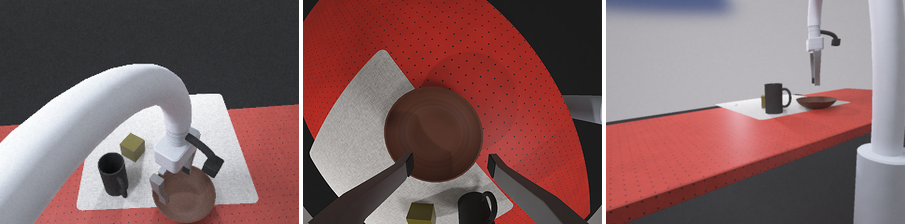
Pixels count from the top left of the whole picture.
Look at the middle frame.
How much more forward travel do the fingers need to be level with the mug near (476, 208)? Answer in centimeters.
approximately 4.1 centimeters
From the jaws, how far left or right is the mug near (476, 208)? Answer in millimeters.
47 millimeters right
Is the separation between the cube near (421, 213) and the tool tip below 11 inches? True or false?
true
